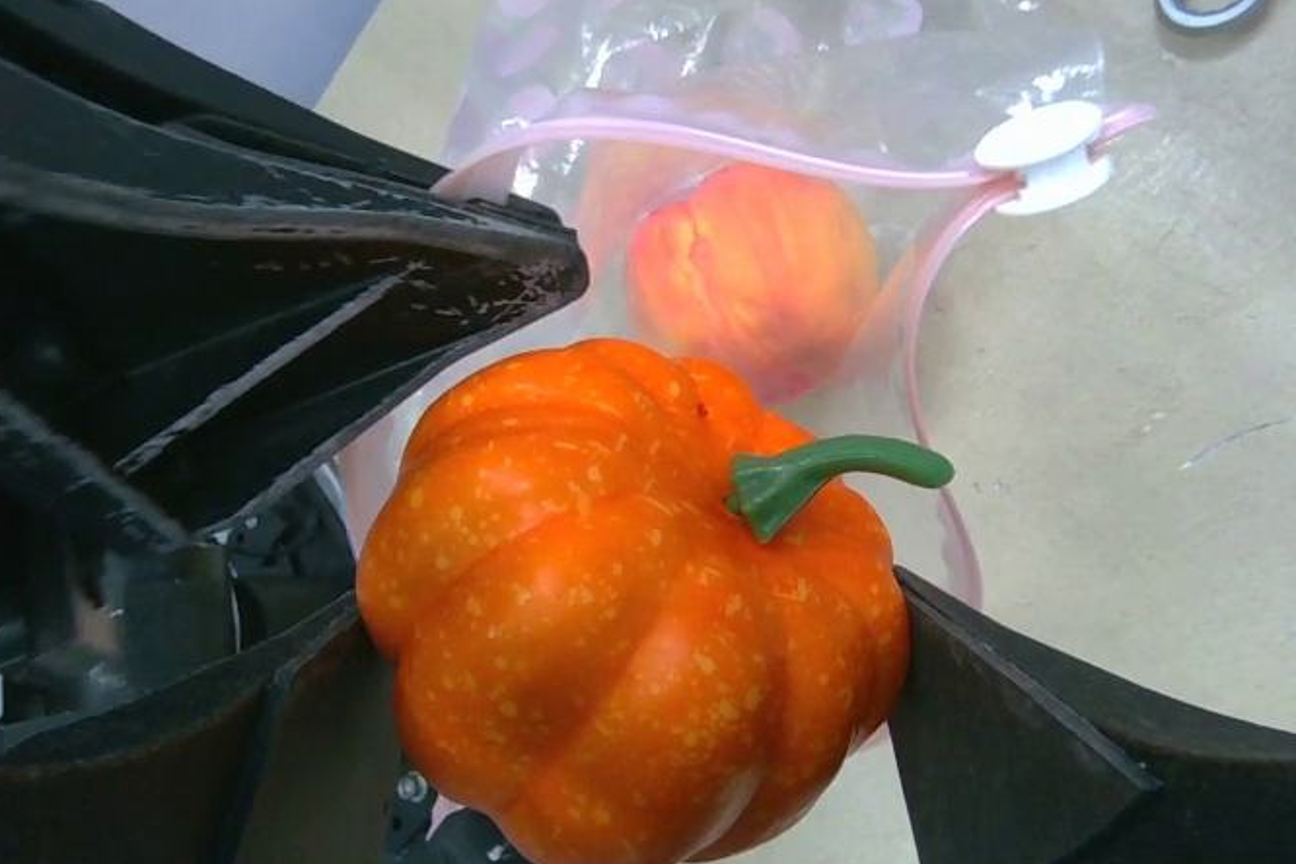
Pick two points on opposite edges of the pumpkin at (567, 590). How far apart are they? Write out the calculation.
Physical span ≈ 7.4 cm
Endpoints: (379, 514), (884, 720)
Span in the image = √((884 - 379)² + (720 - 514)²) = 545 px
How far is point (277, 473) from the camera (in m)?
0.139
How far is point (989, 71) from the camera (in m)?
0.301
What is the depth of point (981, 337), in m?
0.295
